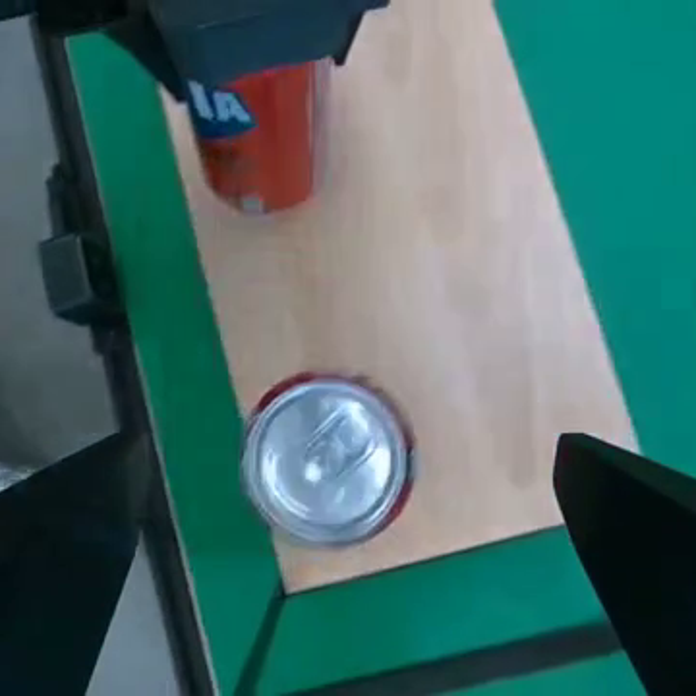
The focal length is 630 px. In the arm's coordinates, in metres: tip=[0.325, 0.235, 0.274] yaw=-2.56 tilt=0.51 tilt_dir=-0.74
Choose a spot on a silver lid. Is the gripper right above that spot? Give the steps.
Silver lid: pixel (325, 457)
Spot straight below the gripper: (366, 447)
Gap right in the image ≈ -0.014 m
Gap up in the image ≈ -0.004 m
Image right, in the arm's axes = (cos(yaw), sin(yaw)) = (cos(-2.56), sin(-2.56)) = (-0.836, -0.549)
Image up, in the arm's axes = (-sin(yaw), cos(yaw)) = (0.549, -0.836)
Move = gap right × image right + gap up × image up = -0.014 × (-0.836, -0.549) + (-0.004) × (0.549, -0.836) = (0.010, 0.011) m
Goal = tip + move = (0.325, 0.235) + (0.010, 0.011) = (0.335, 0.246) m
Length of the move = √(0.010² + 0.011²) = 0.015 m
Lined up (within 0.02 m)? 0.015 < 0.02, so yes
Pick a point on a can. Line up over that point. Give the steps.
Can: pixel (258, 115)
Spot straight below the gripper: (366, 447)
Gap right in the image ≈ -0.042 m
Gap up in the image ≈ 0.129 m
Image right, in the arm's axes = (cos(yaw), sin(yaw)) = (cos(-2.56), sin(-2.56)) = (-0.836, -0.549)
Image up, in the arm's axes = (-sin(yaw), cos(yaw)) = (0.549, -0.836)
Move = gap right × image right + gap up × image up = -0.042 × (-0.836, -0.549) + 0.129 × (0.549, -0.836) = (0.106, -0.085) m
Goal = tip + move = (0.325, 0.235) + (0.106, -0.085) = (0.431, 0.150) m
Length of the move = √(0.106² + (-0.085)²) = 0.136 m
Lined up already (within 0.02 m)? 0.136 ≥ 0.02, so no
